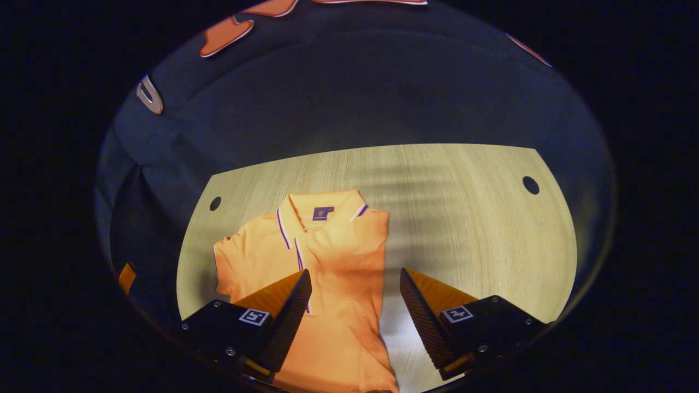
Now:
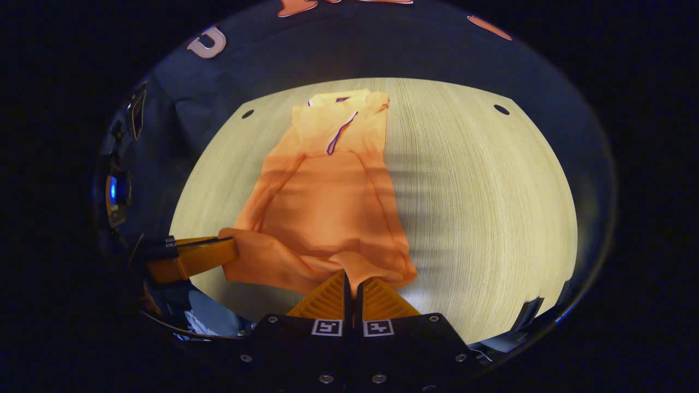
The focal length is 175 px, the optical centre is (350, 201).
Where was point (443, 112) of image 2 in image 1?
[470, 236]
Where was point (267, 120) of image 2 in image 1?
[233, 230]
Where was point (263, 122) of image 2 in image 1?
[230, 232]
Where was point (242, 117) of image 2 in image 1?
[209, 205]
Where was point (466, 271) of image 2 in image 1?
out of view
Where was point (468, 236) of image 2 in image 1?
out of view
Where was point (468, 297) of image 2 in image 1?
out of view
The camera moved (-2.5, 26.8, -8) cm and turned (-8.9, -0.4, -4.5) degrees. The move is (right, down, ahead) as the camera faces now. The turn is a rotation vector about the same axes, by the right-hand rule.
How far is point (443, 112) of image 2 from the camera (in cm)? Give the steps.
In image 1: (470, 236)
Lens distortion: too large to triangulate
Estimated depth ~ 30.8 cm
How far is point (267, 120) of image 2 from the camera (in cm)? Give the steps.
In image 1: (233, 230)
Lens distortion: too large to triangulate
Estimated depth ~ 41.5 cm
